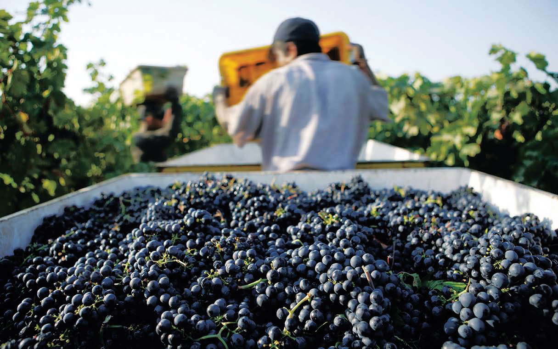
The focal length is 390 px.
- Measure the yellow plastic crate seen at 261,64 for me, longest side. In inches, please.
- About 25.7 in
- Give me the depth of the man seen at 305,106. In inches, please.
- About 62.0 in
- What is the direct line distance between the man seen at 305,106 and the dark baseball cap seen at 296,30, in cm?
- About 29.7 cm
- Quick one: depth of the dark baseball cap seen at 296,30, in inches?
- About 60.5 in
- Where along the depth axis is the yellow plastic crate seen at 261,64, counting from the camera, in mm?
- About 1924 mm
